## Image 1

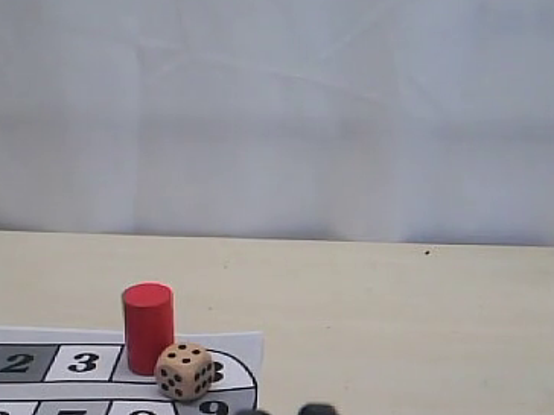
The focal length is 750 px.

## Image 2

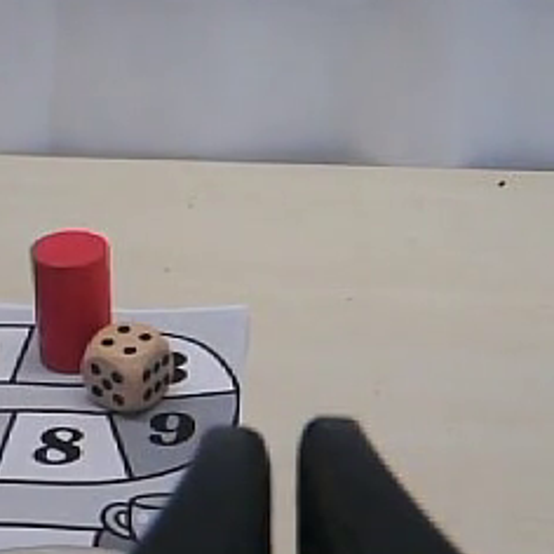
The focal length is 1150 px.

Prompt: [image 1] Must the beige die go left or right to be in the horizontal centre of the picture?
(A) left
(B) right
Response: (B)

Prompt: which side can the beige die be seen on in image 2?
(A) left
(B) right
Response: (A)

